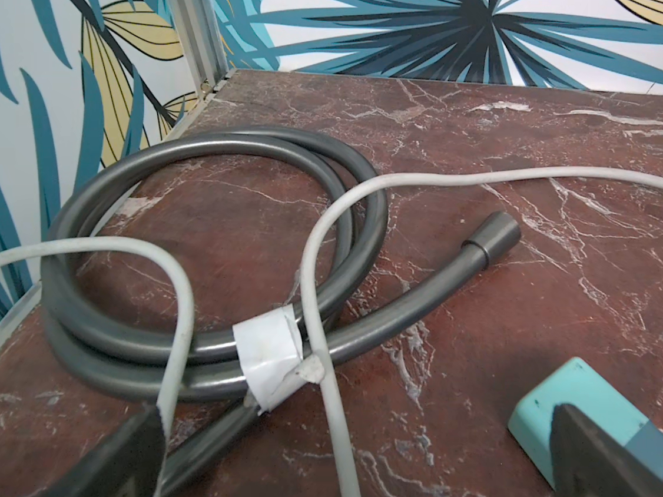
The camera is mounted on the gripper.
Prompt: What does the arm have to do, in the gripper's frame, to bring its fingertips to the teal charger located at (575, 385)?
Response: 9.3 cm right, then 5.3 cm down, then 5.2 cm forward.

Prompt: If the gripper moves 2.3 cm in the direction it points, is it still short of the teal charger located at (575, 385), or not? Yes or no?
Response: Yes.

